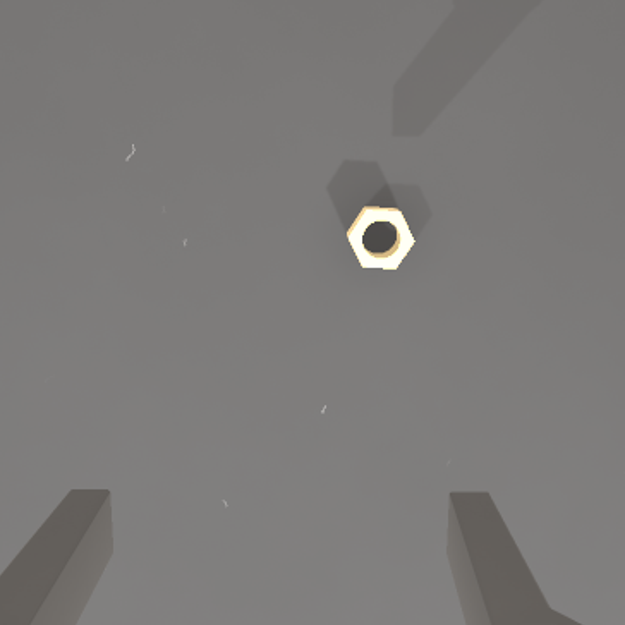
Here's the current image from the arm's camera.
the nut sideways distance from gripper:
Right: 3 centimeters
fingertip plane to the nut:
10 centimeters
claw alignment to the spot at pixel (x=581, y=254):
Right: 10 centimeters, up: 4 centimeters
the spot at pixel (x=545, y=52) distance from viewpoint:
25 centimeters
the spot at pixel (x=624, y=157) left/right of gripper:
Right
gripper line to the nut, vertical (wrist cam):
Up: 4 centimeters
